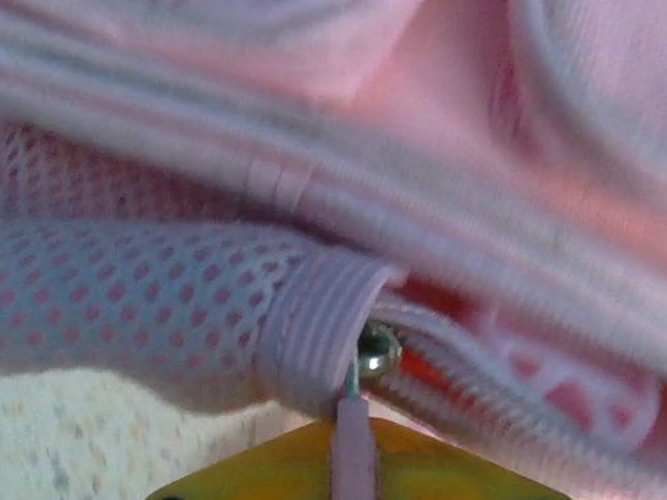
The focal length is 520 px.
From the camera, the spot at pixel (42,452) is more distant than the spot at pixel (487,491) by 3.3 inches.
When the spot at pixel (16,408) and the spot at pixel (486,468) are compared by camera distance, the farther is the spot at pixel (16,408).
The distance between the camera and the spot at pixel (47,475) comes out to 5.9 inches.
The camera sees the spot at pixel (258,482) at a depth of 2.7 inches.
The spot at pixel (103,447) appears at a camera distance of 6.0 inches.
